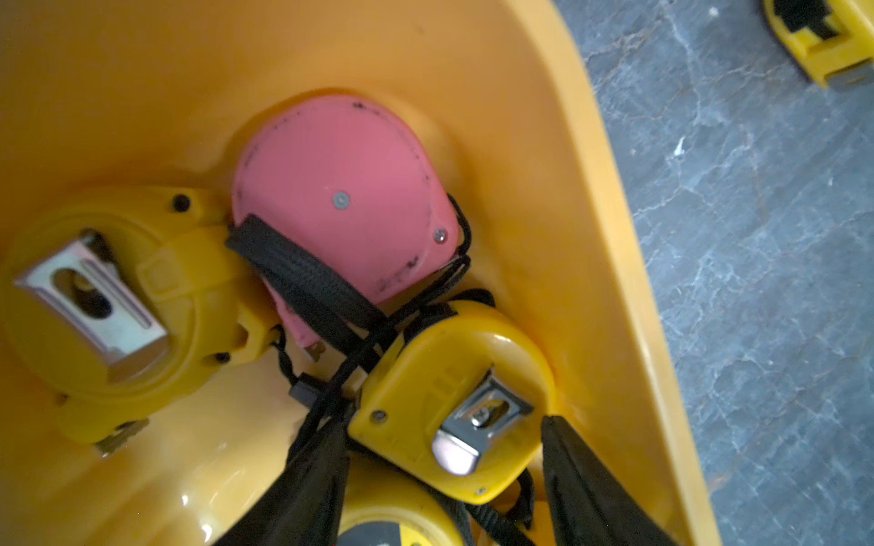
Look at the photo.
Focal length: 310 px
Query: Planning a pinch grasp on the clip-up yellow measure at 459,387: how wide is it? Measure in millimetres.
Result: 54 mm
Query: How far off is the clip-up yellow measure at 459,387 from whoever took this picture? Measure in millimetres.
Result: 90 mm
